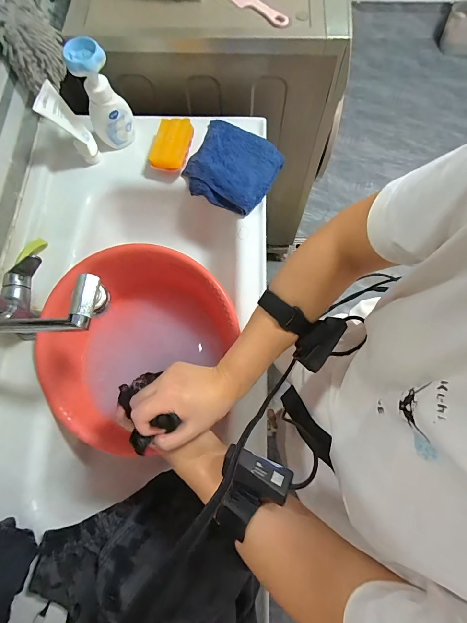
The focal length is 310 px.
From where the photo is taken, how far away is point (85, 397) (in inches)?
22.93

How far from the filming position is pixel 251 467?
1.032 feet

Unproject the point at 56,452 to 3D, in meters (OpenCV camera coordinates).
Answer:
(-0.325, 0.259, 0.576)

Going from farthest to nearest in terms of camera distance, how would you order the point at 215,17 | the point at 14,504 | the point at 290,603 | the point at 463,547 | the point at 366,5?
1. the point at 366,5
2. the point at 215,17
3. the point at 14,504
4. the point at 290,603
5. the point at 463,547

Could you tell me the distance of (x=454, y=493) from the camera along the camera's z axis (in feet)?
0.708

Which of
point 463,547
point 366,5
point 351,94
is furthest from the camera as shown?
point 351,94

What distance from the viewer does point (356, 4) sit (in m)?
1.523

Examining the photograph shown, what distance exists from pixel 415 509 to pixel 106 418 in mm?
517

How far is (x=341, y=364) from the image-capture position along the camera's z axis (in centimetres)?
42.9

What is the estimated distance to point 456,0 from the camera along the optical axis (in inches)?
61.04

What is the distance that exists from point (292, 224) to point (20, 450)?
1155 millimetres

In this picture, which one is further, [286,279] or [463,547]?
[286,279]

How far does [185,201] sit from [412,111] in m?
1.719

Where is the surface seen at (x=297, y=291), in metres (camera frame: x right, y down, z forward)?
(0.069, -0.022, 0.339)

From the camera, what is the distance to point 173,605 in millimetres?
411

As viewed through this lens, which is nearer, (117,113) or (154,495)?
(154,495)

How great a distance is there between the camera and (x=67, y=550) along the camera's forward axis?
46.4cm

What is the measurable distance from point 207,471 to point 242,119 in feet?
2.356

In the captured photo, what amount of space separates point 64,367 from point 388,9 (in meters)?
2.182

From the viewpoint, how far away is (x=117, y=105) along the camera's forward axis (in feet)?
2.069

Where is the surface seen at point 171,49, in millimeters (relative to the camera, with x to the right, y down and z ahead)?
(-129, -548, 655)

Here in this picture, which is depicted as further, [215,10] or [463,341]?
[215,10]

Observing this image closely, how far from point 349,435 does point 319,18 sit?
2.929 feet
